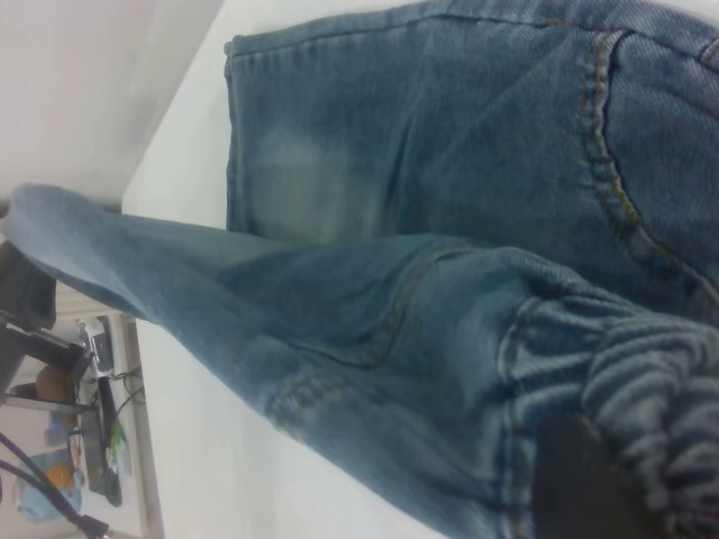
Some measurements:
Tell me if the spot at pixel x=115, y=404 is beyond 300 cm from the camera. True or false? false
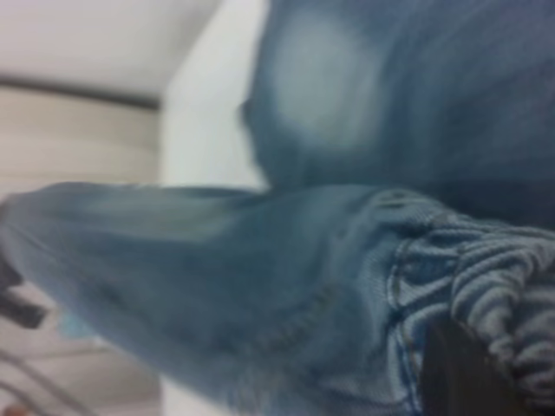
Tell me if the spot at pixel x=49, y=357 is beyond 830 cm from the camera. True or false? false
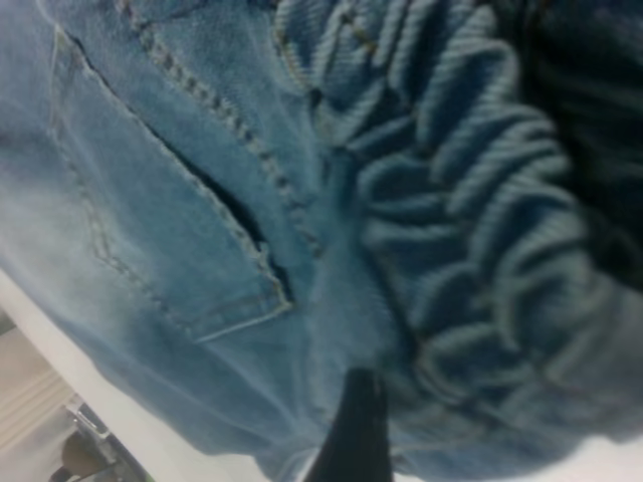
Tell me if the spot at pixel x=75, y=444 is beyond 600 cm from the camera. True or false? false
